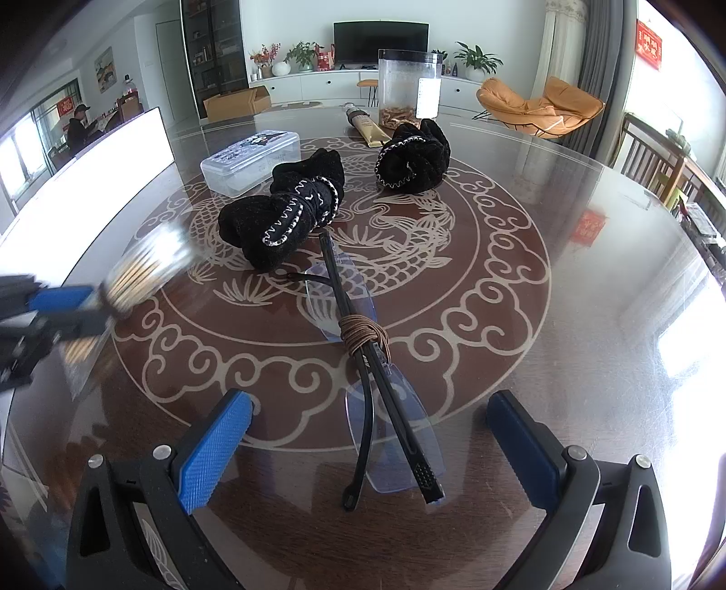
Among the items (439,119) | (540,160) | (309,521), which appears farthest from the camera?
(439,119)

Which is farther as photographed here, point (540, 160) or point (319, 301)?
point (540, 160)

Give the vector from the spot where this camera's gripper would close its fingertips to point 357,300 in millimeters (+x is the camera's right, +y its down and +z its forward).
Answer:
(-6, -42, 12)

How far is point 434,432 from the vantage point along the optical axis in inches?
4.05

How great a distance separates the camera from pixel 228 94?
1896mm

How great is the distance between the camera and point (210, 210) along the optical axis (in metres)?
0.20

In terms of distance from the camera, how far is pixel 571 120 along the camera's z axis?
3.550 ft

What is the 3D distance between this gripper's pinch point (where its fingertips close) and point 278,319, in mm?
56

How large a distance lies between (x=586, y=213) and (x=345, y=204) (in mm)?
241

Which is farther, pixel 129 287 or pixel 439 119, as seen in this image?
pixel 439 119

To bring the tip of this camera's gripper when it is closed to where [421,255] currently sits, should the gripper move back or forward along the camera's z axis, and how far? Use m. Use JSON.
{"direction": "forward", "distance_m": 0.033}

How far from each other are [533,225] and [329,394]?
194 millimetres

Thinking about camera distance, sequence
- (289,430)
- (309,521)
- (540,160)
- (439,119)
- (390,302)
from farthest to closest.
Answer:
(439,119) → (540,160) → (390,302) → (289,430) → (309,521)

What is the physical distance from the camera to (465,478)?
91mm

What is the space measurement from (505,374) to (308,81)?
293.2 cm

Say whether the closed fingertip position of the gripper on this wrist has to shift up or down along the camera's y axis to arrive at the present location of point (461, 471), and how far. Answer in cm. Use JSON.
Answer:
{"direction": "down", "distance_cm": 2.6}

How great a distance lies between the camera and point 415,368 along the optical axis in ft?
0.39

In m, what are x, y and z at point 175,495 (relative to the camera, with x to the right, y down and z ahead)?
(-0.047, 0.045, 0.045)

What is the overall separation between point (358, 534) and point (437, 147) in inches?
9.28

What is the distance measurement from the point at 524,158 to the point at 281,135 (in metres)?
0.29

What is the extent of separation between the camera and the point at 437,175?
18.6cm

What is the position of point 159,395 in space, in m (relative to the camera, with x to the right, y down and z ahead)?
(-0.105, 0.042, 0.107)

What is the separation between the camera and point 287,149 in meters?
0.22

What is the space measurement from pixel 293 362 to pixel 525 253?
0.525 ft

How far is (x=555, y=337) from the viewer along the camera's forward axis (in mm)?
127

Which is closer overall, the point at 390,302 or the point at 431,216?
the point at 390,302

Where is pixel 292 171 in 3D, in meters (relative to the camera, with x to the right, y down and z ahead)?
(-0.046, -0.085, 0.152)
